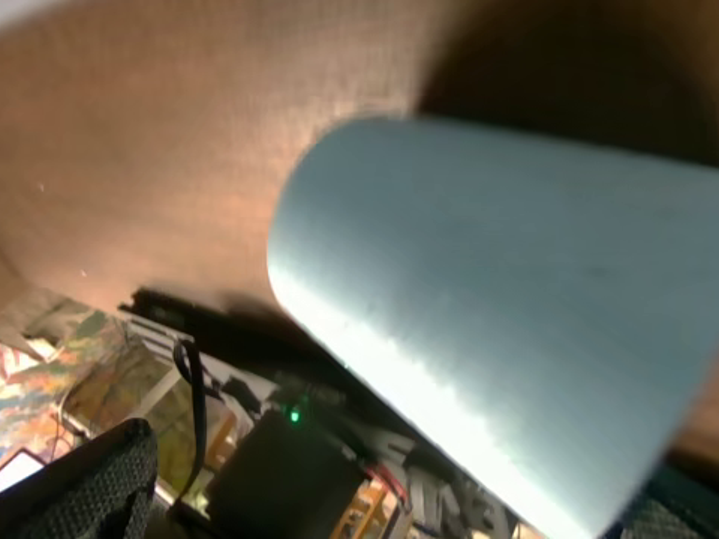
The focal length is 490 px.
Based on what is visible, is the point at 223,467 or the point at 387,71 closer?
the point at 387,71

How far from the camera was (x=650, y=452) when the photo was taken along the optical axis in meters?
0.072

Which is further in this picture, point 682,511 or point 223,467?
point 223,467

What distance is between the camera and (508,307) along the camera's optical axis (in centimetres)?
8.1

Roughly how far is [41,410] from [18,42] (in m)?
2.315

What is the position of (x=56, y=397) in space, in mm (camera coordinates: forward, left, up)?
(2105, 1322, -559)

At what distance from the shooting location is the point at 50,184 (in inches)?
12.93

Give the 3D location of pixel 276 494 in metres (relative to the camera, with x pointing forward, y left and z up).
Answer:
(0.217, 0.037, -0.101)

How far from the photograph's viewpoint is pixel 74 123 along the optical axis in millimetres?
250

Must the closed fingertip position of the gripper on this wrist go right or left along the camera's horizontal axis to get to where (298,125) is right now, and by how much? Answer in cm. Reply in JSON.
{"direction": "left", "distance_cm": 2.0}

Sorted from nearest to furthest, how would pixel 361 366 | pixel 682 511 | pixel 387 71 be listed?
pixel 682 511 < pixel 361 366 < pixel 387 71

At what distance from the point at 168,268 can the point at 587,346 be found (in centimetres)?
28.6

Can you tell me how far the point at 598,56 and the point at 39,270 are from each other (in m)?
0.579

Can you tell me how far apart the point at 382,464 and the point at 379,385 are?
0.157 meters

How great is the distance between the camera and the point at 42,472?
0.228 feet

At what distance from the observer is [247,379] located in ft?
0.898

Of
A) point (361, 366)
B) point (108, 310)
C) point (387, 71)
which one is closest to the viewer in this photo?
point (361, 366)

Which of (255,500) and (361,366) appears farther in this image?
(255,500)

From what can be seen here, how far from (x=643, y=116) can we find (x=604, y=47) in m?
0.017

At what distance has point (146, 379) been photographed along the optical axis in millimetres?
2150

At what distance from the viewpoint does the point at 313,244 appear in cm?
10.7

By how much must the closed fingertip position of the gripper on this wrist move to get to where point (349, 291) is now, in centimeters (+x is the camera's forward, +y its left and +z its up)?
(0.6, 0.2, 3.0)

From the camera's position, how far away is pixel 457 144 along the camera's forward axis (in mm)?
100

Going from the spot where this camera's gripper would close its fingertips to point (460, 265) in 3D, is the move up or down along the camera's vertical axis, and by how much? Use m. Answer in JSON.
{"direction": "up", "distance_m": 0.035}

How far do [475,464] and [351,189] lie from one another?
60 mm

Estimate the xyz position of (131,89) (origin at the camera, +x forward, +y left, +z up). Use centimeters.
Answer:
(20.1, 9.5, 7.5)

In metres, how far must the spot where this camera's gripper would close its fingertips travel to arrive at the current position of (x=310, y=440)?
0.145
